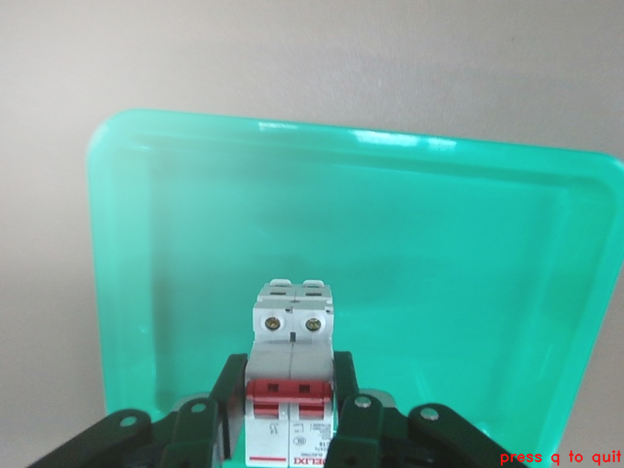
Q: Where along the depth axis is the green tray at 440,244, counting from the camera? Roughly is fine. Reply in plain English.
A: The camera sees the green tray at 440,244 at a depth of 0.26 metres.
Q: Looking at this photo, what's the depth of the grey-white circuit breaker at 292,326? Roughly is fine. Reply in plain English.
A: The range from the camera to the grey-white circuit breaker at 292,326 is 0.16 metres.
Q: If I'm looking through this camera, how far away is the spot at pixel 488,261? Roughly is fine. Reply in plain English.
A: From the viewpoint of this photo, the spot at pixel 488,261 is 0.26 metres away.
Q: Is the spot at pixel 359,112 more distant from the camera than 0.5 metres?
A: No.
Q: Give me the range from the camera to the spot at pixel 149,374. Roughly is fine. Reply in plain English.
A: The camera is separated from the spot at pixel 149,374 by 0.29 metres.
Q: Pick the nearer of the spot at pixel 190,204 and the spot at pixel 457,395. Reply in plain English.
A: For the spot at pixel 190,204 versus the spot at pixel 457,395, closer to the camera is the spot at pixel 190,204.
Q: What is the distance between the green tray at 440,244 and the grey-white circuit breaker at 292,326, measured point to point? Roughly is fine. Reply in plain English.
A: A string stretched from the green tray at 440,244 to the grey-white circuit breaker at 292,326 would measure 0.14 metres.
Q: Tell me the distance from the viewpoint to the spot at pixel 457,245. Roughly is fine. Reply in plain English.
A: From the lens, the spot at pixel 457,245 is about 0.26 metres away.
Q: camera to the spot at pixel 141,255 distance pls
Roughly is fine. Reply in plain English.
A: The camera sees the spot at pixel 141,255 at a depth of 0.26 metres.
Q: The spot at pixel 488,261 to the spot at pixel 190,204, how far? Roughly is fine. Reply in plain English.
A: The spot at pixel 488,261 and the spot at pixel 190,204 are 0.21 metres apart.
